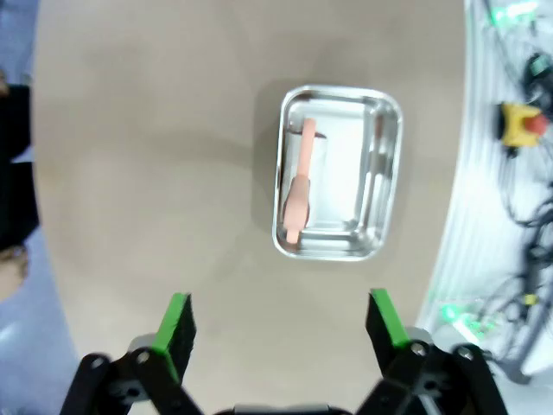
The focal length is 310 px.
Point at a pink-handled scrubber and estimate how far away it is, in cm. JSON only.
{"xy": [299, 193], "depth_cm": 30.0}
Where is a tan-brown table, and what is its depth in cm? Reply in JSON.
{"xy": [155, 173], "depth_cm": 36.9}
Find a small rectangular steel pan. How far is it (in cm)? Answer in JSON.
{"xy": [339, 171], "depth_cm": 37.4}
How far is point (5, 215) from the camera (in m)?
0.435
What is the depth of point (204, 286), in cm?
41.8
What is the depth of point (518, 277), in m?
0.608
